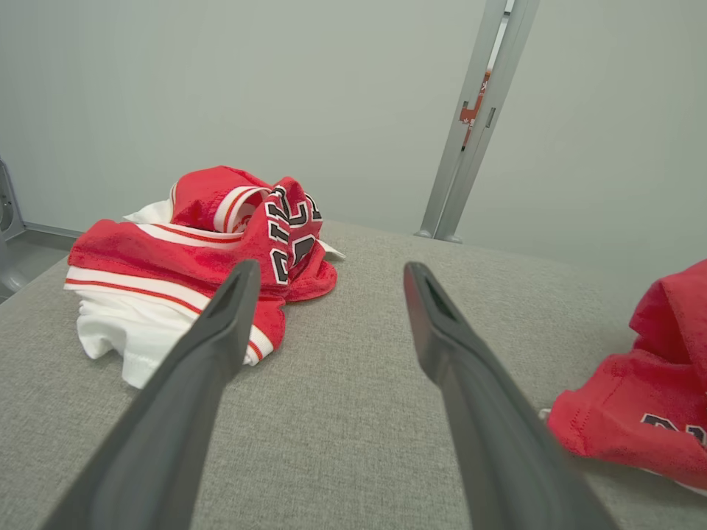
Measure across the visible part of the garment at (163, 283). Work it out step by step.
Physical size: about 18.4 cm
Edge pixels: (80, 306), (317, 243)
Apparent size = sqrt((317 - 80)^2 + (306 - 243)^2) = 245 px
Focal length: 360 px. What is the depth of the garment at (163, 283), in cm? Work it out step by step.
Depth = focal length * physical size / apparent size = 360 * 18.4 / 245 = 27.0 cm
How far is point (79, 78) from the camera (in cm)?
69.8
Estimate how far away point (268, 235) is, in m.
0.254
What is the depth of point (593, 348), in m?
0.296
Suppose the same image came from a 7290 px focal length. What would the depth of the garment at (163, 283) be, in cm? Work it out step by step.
Depth = focal length * physical size / apparent size = 7290 * 18.4 / 245 = 547.5 cm
